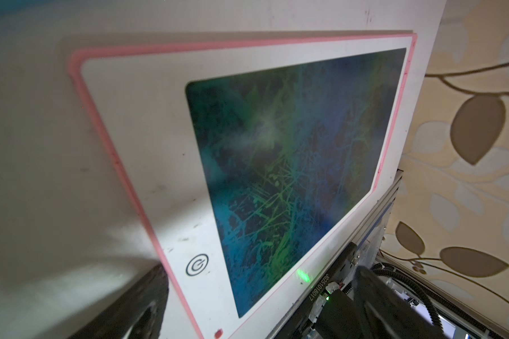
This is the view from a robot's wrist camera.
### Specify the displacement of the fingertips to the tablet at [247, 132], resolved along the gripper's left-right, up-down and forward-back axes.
7 millimetres left, 59 millimetres up and 33 millimetres forward in the hand's frame.

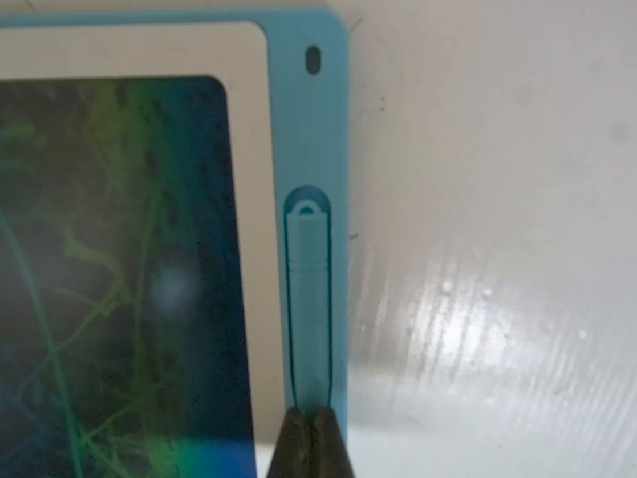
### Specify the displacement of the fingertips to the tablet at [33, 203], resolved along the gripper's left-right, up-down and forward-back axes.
58 millimetres left, 54 millimetres up and 10 millimetres forward in the hand's frame.

